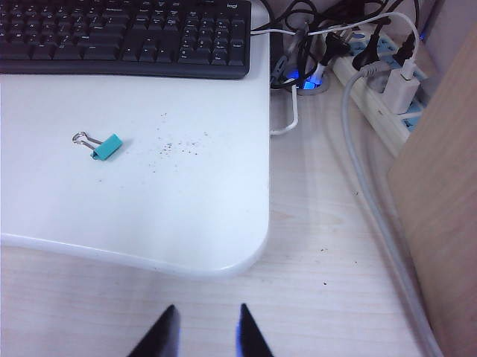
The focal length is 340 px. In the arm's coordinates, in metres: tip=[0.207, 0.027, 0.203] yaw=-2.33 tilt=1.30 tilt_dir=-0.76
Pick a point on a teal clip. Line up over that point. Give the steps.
Teal clip: pixel (108, 146)
Spot straight below the gripper: below the image
Offset right in the image ≈ -0.116 m
Offset up in the image ≈ 0.192 m
Image right, in the arm's axes = (cos(yaw), sin(yaw)) = (cos(-2.33), sin(-2.33)) = (-0.688, -0.725)
Image up, in the arm's axes = (-sin(yaw), cos(yaw)) = (0.725, -0.688)
Move = offset right · image right + offset up · image up = -0.116 · (-0.688, -0.725) + 0.192 · (0.725, -0.688) = (0.219, -0.048) m
Goal = tip + move = (0.207, 0.027) + (0.219, -0.048) = (0.426, -0.021) m
Length of the move = √(0.219² + (-0.048)²) = 0.224 m
Lined up already (within 0.02 m)? 0.224 ≥ 0.02, so no
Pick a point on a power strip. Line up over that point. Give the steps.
Power strip: pixel (386, 121)
Spot straight below the gripper: below the image
Offset right in the image ≈ 0.175 m
Offset up in the image ≈ 0.290 m
Image right, in the arm's axes = (cos(yaw), sin(yaw)) = (cos(-2.33), sin(-2.33)) = (-0.688, -0.725)
Image up, in the arm's axes = (-sin(yaw), cos(yaw)) = (0.725, -0.688)
Move = offset right · image right + offset up · image up = 0.175 · (-0.688, -0.725) + 0.290 · (0.725, -0.688) = (0.090, -0.326) m
Goal = tip + move = (0.207, 0.027) + (0.090, -0.326) = (0.297, -0.299) m
Length of the move = √(0.090² + (-0.326)²) = 0.338 m
Lined up already (within 0.02 m)? 0.338 ≥ 0.02, so no
